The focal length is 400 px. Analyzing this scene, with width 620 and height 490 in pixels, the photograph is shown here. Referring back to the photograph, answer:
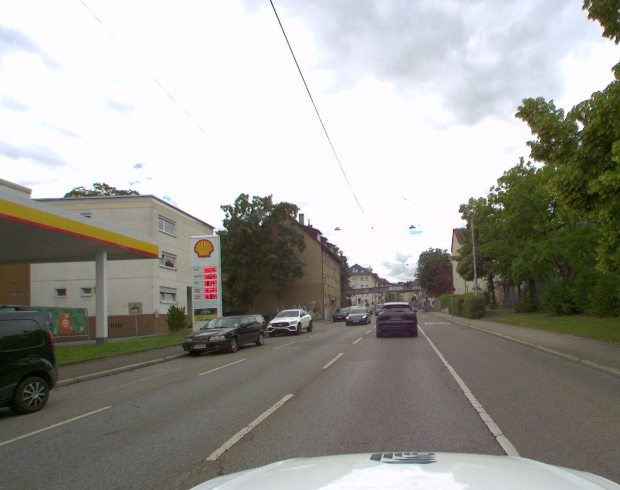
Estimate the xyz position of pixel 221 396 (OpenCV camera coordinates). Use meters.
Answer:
(-1.54, 2.72, 7.39)

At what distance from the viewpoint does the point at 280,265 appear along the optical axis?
165 feet

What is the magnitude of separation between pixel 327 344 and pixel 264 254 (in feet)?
119

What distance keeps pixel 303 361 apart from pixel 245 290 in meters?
44.4

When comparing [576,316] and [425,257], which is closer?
[576,316]

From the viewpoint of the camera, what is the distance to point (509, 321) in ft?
71.6

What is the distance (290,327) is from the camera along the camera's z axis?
2416 centimetres

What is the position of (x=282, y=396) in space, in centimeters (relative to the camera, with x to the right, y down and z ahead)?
(-45, 256, 681)

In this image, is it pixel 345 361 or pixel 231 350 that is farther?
pixel 231 350

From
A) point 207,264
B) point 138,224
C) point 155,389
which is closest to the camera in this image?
point 155,389

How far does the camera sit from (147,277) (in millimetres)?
31836

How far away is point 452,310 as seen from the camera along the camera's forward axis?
45531 mm

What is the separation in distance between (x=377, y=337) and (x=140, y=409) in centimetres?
1248

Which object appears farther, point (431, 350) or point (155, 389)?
point (431, 350)

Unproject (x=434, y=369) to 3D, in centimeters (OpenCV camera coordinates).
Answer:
(290, 285, 865)

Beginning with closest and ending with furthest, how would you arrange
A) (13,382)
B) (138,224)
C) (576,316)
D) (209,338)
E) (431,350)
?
(13,382)
(431,350)
(209,338)
(576,316)
(138,224)

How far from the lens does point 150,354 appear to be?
654 inches

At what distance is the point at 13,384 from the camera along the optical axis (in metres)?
7.36

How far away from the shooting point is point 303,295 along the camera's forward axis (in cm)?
5344

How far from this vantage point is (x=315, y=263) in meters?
53.8

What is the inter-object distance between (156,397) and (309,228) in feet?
160

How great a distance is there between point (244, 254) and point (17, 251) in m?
29.6

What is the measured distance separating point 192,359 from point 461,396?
11.4 metres
